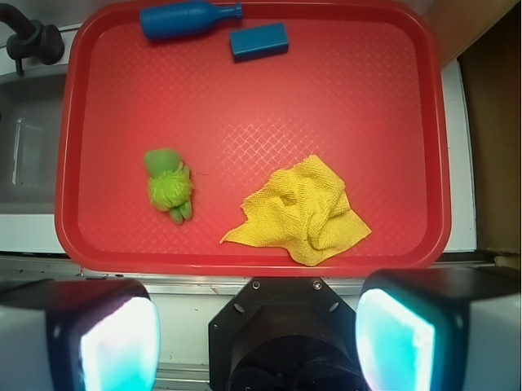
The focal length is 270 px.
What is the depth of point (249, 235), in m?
0.280
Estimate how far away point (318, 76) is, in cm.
29.7
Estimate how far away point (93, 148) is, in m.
0.301
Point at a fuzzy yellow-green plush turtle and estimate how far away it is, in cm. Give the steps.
Location: (169, 186)
Opposite edges: (164, 149), (176, 223)
Size in pixels = √((176 − 164)² + (223 − 149)²) = 75 px
Physical size ≈ 7.9 cm
Depth = focal length × physical size ÷ size in pixels = 270 × 7.9 ÷ 75 = 28.4 cm
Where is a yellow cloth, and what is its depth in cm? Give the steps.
Location: (302, 213)
Opposite edges: (249, 245), (345, 191)
Size in pixels = √((345 − 249)² + (245 − 191)²) = 110 px
Physical size ≈ 11.1 cm
Depth = focal length × physical size ÷ size in pixels = 270 × 11.1 ÷ 110 = 27.2 cm
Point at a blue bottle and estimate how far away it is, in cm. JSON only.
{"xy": [189, 18], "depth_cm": 29.0}
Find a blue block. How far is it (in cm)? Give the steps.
Location: (258, 41)
Opposite edges: (231, 47), (287, 36)
Size in pixels = √((287 − 231)² + (47 − 36)²) = 57 px
Physical size ≈ 6.4 cm
Depth = focal length × physical size ÷ size in pixels = 270 × 6.4 ÷ 57 = 30.3 cm
